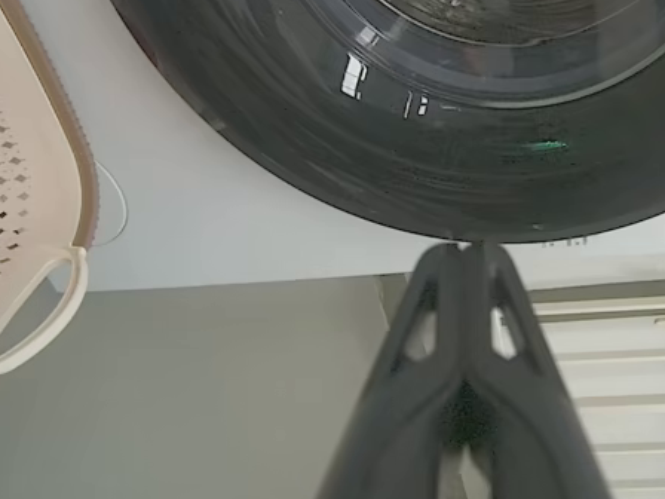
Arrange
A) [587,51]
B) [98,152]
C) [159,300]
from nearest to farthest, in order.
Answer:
[587,51]
[98,152]
[159,300]

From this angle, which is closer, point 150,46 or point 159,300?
point 150,46

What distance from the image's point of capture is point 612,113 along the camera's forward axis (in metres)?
0.454

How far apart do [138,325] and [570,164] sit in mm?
564

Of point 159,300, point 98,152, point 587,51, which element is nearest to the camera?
point 587,51

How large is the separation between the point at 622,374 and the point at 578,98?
1756mm

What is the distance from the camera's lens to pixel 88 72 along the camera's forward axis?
551mm

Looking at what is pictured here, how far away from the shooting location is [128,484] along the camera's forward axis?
84.4 cm

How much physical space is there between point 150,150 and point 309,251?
145 millimetres

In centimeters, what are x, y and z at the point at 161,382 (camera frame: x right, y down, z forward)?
(-19.0, 15.3, 90.9)

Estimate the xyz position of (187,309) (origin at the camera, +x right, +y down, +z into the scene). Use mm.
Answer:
(-172, 74, 968)

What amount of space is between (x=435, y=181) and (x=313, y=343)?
0.870m

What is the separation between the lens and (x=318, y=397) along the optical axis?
1352 millimetres

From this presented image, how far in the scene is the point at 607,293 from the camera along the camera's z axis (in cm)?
192.1

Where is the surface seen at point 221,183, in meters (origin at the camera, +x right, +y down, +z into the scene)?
(-0.082, -0.051, 0.590)

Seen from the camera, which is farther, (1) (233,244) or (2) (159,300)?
(2) (159,300)

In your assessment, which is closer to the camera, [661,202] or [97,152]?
[661,202]

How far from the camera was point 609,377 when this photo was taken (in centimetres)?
203.4

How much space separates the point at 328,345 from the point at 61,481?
703 mm

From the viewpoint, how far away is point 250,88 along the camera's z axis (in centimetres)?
48.8

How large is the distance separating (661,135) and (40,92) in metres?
0.431

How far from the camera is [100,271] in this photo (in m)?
0.684

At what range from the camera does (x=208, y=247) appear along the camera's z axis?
0.637 meters
